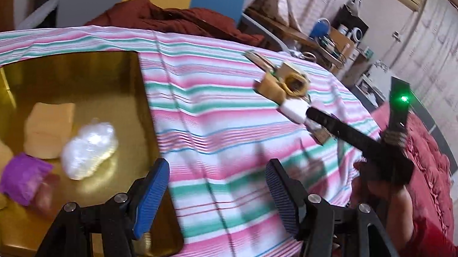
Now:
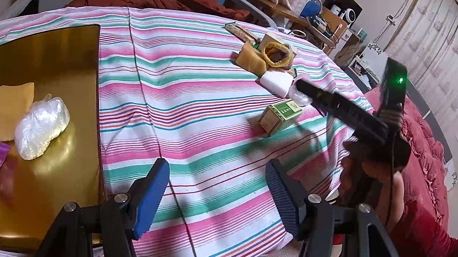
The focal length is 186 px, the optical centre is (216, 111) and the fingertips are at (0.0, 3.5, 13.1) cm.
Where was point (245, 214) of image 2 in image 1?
[274, 225]
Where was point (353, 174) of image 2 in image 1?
[362, 193]
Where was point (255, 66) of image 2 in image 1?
[275, 94]
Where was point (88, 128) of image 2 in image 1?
[139, 152]
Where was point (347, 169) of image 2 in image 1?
[356, 189]
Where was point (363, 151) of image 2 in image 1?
[372, 170]
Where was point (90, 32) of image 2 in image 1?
[128, 58]
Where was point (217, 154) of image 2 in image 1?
[249, 175]
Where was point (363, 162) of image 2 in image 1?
[368, 181]
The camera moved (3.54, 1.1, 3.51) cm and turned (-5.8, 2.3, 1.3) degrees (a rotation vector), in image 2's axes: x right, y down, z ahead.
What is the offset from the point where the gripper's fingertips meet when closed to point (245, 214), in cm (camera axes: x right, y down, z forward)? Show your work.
Match in image 1: (274, 225)
Lens distortion: too large to triangulate
Depth by eye ≈ 16.8 cm
Right of the camera ≈ 2.9 cm
Down from the camera ≈ 10.6 cm
From the fingertips = (right, down, depth) − fingertips = (2.9, 10.6, 16.8) − (0.0, 3.5, 13.1) = (2.9, 7.1, 3.7) cm
Is that point where the fingertips would close? no
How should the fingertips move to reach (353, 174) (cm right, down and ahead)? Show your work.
Match in image 1: (362, 193)
Lens distortion: too large to triangulate
Depth by eye ≈ 16.6 cm
Right of the camera ≈ 16.1 cm
Down from the camera ≈ 7.4 cm
From the fingertips = (right, down, depth) − fingertips = (16.1, 7.4, 16.6) − (0.0, 3.5, 13.1) = (16.1, 3.9, 3.5) cm
Is that point where the fingertips would close? no
